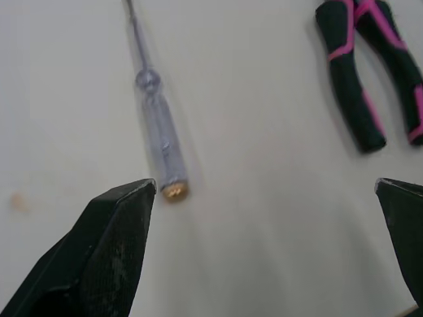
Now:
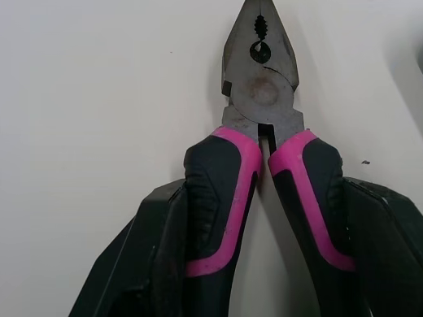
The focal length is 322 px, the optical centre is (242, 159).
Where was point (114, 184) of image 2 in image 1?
[295, 19]
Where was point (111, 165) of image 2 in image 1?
[290, 12]
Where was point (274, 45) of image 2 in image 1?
out of view
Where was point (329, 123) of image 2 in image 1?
out of view
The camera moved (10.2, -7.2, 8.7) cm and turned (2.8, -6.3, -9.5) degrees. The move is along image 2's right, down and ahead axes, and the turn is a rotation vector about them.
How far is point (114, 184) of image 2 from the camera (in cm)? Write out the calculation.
Same point in image 1: (295, 19)
Lens distortion: small
With the camera's turn undone = (295, 19) rotated by (-2.8, 6.3, 9.5) degrees = (352, 47)
Parallax in x = 352 - 114 = 238 px
Pixels from centre = 352 - 242 = 110 px
Depth = (focal length * move right - pixels from centre * move ahead) / parallax = (322 * 10.2 - 110 * 8.7) / 238 = (3284.4 - 957) / 238 = 2327.4 / 238 = 9.8 cm
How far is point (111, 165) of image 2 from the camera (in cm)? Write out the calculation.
Same point in image 1: (290, 12)
Lens distortion: small
With the camera's turn undone = (290, 12) rotated by (-2.8, 6.3, 9.5) degrees = (348, 40)
Parallax in x = 348 - 111 = 237 px
Pixels from centre = 348 - 242 = 106 px
Depth = (focal length * move right - pixels from centre * move ahead) / parallax = (322 * 10.2 - 106 * 8.7) / 237 = (3284.4 - 922.2) / 237 = 2362.2 / 237 = 10.0 cm
